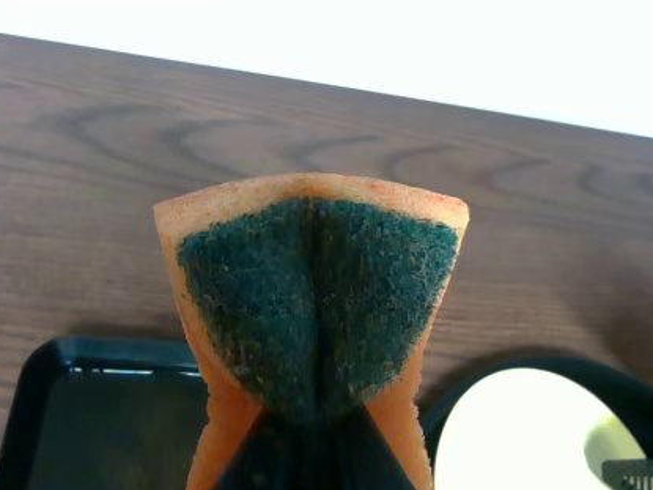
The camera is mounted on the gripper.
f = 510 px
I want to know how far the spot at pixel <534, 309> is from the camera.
468 millimeters
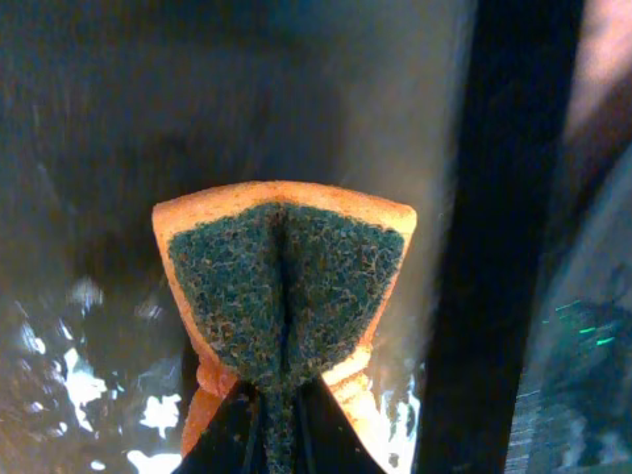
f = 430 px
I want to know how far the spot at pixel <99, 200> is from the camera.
107 millimeters
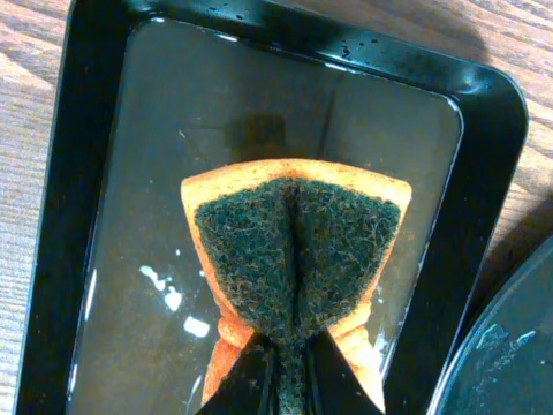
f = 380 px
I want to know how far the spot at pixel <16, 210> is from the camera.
188 millimeters
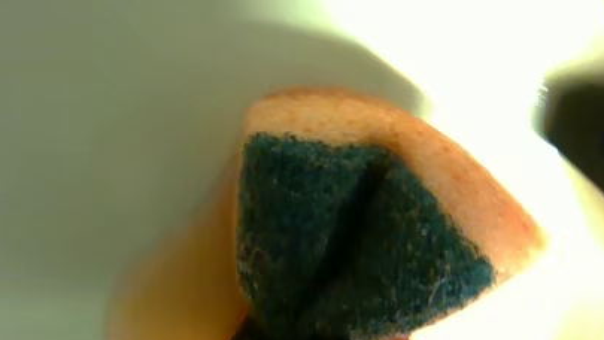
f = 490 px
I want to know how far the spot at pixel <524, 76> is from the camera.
121 millimeters
